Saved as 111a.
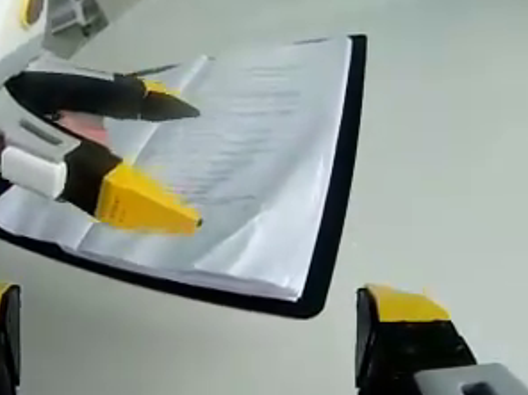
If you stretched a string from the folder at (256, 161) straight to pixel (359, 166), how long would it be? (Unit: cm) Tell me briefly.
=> About 7.9 cm apart.
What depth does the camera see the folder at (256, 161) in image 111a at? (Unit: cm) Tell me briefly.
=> Around 29.1 cm.
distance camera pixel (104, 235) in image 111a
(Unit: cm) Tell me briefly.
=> The depth is 28.2 cm.
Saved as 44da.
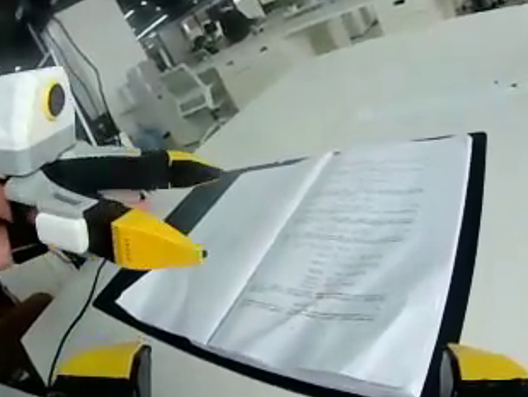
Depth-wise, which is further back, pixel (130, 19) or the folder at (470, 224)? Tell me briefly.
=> I'd go with pixel (130, 19).
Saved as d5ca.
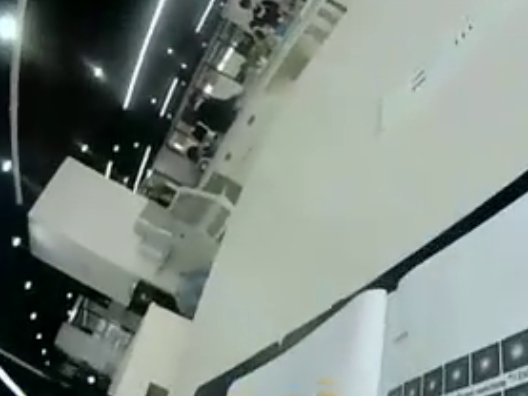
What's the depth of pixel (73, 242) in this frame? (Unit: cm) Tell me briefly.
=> I'd say 406.7 cm.
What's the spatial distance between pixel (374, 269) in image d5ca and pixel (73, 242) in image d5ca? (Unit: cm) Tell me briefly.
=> I get 447.5 cm.
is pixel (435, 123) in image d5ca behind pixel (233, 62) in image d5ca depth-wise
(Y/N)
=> N
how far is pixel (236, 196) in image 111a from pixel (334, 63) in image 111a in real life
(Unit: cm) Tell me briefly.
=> My estimate is 18.7 cm.
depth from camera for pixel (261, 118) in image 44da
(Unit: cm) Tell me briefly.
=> Close to 83.4 cm.
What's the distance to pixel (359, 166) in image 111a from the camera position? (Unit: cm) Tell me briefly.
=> Looks like 26.9 cm.
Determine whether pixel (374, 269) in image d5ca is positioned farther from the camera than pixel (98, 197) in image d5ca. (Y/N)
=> N
